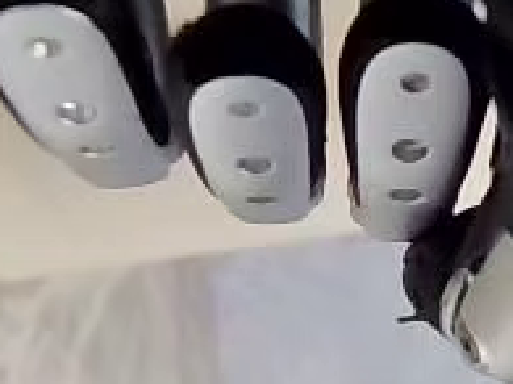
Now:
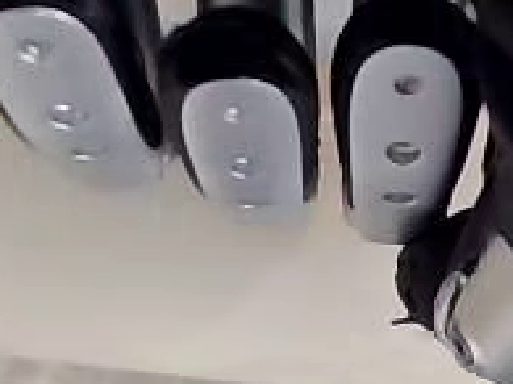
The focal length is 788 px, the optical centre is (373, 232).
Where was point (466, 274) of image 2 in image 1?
on the gripper
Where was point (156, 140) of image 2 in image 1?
on the gripper
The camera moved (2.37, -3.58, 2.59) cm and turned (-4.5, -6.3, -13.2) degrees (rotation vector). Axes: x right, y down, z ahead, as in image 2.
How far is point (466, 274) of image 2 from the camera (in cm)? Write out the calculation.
Match in image 1: it moves with the camera, so can't triangulate
Depth ≈ 11.1 cm
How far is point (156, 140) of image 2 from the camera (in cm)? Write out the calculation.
Match in image 1: it moves with the camera, so can't triangulate
Depth ≈ 11.8 cm
